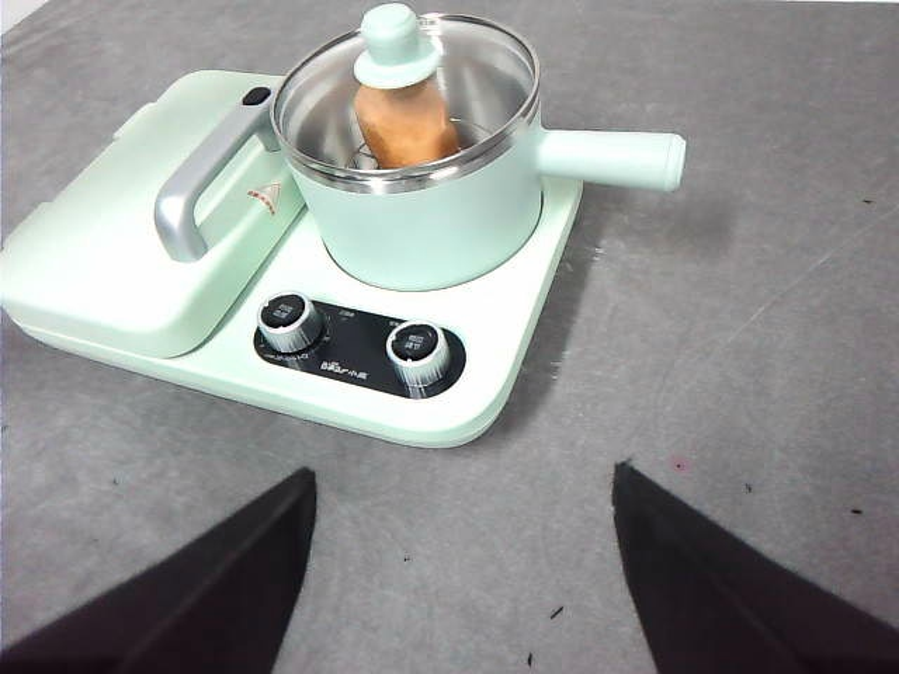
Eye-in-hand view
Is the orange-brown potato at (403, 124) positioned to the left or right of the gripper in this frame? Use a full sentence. To grasp the orange-brown potato at (403, 124), the jaws have to slide left.
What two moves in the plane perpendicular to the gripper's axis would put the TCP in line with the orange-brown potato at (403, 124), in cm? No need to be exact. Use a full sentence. Aligning the claw with the orange-brown potato at (403, 124) in the end effector's frame takes 3 cm to the left and 5 cm up.
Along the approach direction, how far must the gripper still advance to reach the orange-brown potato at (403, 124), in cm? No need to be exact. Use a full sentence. Ignoring sideways offset, the orange-brown potato at (403, 124) is ahead of the fingertips along the gripper's axis by 28 cm.
